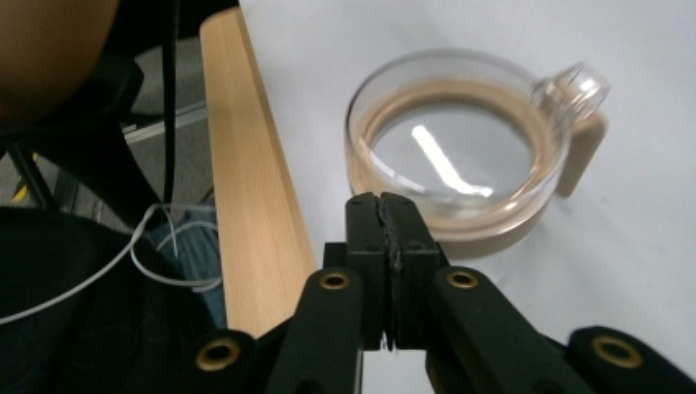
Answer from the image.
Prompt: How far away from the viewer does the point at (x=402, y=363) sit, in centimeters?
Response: 18.4 cm.

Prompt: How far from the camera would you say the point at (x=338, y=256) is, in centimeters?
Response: 8.7 cm.

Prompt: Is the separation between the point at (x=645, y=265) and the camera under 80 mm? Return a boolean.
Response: False

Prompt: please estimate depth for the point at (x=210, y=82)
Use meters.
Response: 0.364 m.

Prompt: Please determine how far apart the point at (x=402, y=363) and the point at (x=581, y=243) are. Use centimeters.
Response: 12.1 cm.

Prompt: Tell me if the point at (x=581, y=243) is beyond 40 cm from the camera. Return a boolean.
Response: False

